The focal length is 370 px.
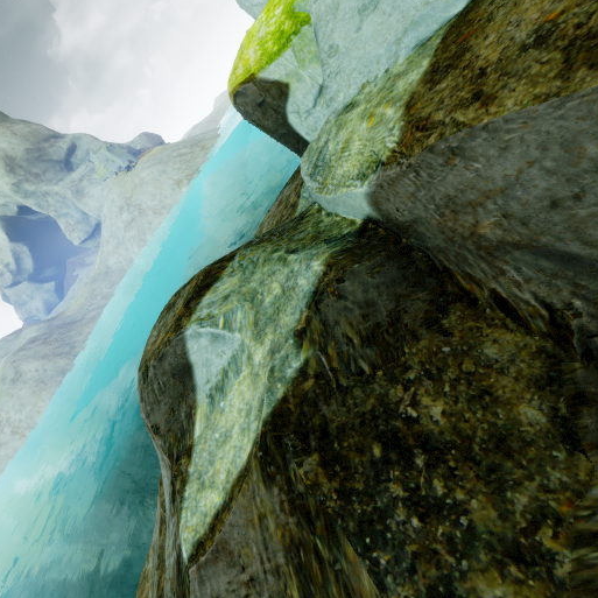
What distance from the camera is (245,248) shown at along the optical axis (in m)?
3.03

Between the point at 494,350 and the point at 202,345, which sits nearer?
the point at 494,350

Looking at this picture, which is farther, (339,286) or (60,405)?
(60,405)

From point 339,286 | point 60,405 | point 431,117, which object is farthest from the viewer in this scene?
point 60,405

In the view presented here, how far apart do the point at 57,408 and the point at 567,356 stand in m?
34.0

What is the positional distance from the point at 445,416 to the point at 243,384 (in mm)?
1271

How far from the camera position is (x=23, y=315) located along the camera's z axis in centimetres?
5865

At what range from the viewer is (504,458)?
1292 millimetres

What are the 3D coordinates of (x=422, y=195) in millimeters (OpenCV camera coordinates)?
(570, -484, 1708)

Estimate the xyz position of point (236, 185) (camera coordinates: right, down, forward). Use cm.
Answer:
(-663, -1194, 3825)

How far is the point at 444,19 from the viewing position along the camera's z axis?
77.3 inches

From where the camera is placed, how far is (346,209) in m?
2.36

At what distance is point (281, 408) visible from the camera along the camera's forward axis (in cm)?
189

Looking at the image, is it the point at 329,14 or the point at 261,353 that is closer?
the point at 261,353

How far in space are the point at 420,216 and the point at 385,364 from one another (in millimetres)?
715

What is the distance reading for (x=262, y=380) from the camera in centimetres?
209

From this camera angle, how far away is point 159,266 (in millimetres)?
40184

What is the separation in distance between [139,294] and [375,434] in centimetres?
3607

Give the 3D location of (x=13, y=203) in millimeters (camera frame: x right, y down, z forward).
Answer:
(-42285, -14232, 53439)

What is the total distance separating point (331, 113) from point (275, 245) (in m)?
1.15

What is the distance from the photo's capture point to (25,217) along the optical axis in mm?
58357

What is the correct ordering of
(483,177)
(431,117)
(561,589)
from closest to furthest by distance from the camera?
(561,589) < (483,177) < (431,117)

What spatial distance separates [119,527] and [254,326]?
81.4 feet
